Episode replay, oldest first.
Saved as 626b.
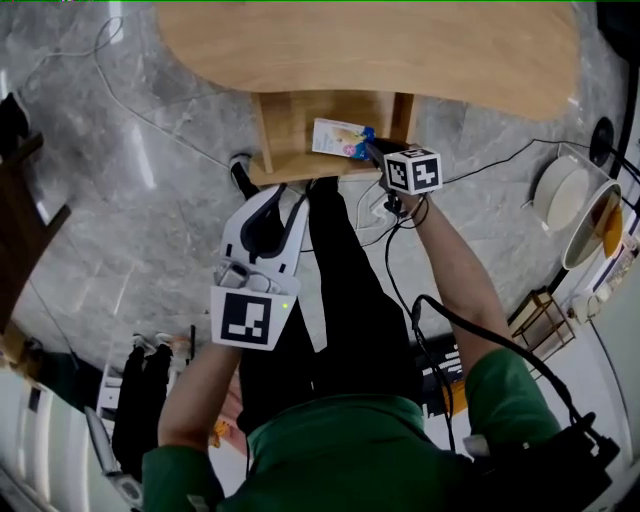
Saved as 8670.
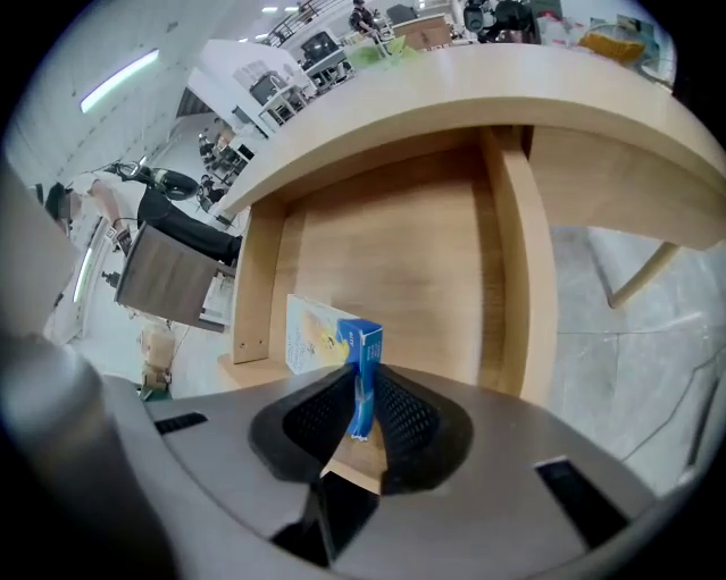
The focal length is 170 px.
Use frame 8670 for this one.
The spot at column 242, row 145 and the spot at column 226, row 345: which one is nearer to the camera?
spot at column 226, row 345
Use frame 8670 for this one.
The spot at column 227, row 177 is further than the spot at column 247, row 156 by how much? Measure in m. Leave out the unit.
0.93
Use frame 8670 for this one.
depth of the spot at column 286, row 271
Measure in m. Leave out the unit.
0.27
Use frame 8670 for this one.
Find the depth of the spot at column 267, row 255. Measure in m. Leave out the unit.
0.27
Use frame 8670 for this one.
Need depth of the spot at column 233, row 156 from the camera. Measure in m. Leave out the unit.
2.85
